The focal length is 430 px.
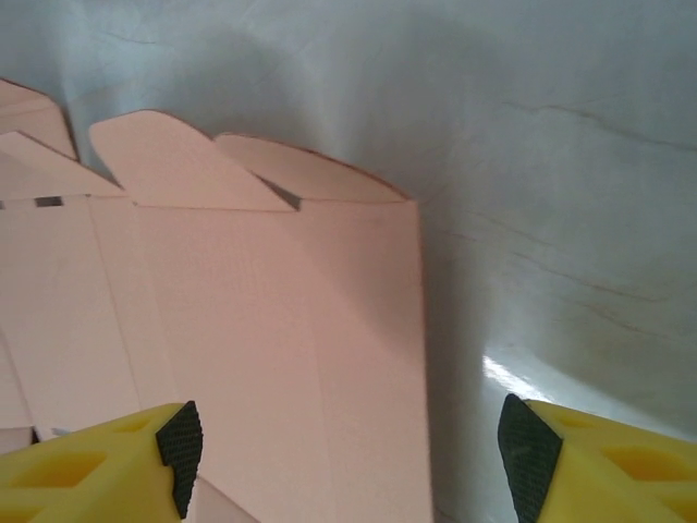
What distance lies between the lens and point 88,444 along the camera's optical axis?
7.1cm

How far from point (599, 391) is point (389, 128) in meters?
0.08

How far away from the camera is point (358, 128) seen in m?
0.11

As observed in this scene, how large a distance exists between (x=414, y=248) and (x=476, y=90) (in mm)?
39

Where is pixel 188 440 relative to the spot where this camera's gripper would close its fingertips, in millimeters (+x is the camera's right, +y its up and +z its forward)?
(-33, -1, -5)

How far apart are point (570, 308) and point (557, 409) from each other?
2.5 centimetres

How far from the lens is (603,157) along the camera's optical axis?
85 millimetres

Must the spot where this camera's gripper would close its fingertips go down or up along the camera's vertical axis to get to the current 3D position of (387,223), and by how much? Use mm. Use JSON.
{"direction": "up", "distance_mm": 45}

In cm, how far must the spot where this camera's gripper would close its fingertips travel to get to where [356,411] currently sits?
4.5

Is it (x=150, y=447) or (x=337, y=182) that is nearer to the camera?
(x=150, y=447)

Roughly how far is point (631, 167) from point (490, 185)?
0.090 ft

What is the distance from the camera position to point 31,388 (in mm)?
281

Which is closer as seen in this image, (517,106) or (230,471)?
(517,106)

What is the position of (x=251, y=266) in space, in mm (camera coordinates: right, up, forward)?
(-32, -1, 147)

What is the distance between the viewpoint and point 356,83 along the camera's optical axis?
4.37 inches

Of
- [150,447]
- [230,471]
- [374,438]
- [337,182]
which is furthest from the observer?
[230,471]

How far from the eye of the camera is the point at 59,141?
0.664 feet

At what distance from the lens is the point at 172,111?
155mm

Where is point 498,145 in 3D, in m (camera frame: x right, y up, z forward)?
(0.035, 0.026, 0.096)

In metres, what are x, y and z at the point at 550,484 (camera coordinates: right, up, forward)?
(0.035, -0.037, 0.072)

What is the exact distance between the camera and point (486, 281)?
0.11 metres

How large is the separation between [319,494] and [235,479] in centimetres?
5.5

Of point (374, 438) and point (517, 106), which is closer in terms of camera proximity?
point (517, 106)

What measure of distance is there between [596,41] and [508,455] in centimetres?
8.4

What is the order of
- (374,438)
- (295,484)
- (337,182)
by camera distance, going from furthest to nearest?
(295,484) → (374,438) → (337,182)

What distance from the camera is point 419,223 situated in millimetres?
107

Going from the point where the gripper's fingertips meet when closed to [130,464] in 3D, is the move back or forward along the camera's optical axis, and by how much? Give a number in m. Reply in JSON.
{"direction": "back", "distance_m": 0.028}
